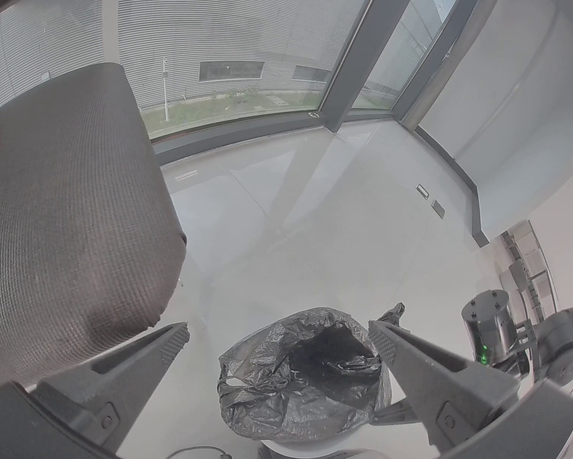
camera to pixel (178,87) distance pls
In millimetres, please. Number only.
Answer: 481
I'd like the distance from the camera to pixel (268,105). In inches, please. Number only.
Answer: 32
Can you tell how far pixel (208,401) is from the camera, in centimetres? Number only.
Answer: 31
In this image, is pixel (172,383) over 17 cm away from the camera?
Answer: yes
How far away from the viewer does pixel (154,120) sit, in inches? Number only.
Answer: 20
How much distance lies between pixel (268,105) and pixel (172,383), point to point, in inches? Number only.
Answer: 42
